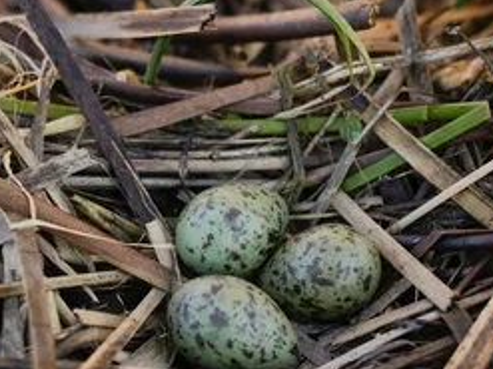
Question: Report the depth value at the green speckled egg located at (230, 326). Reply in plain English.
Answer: I'd estimate 26.3 cm.

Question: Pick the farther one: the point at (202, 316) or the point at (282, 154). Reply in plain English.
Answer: Looks like the point at (282, 154).

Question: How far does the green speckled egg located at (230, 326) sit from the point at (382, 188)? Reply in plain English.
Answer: Straight line: 8.3 cm.

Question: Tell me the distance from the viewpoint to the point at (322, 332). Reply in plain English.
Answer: That's 30.1 cm.

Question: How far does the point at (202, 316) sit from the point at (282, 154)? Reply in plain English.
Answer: It's about 7.8 cm.

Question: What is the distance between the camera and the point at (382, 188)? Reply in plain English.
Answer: Looks like 30.5 cm.

